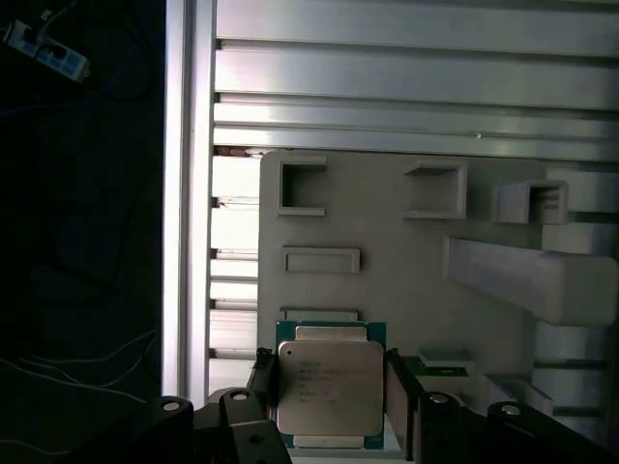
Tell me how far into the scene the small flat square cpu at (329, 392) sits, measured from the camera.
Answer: 15.0 cm.
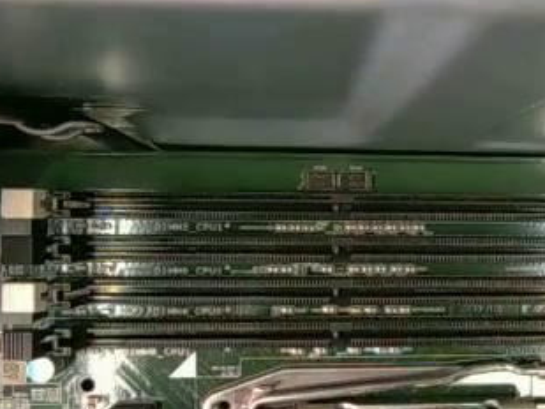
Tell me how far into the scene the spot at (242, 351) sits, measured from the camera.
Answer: 17.6 cm.
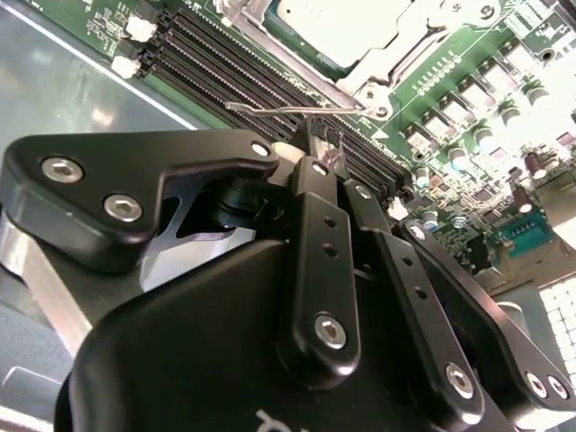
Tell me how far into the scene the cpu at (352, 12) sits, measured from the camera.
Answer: 15.4 cm.
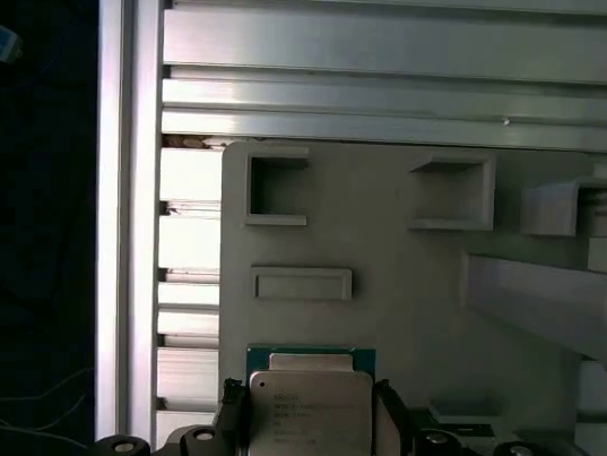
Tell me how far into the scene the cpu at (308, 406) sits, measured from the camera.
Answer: 14.9 cm.
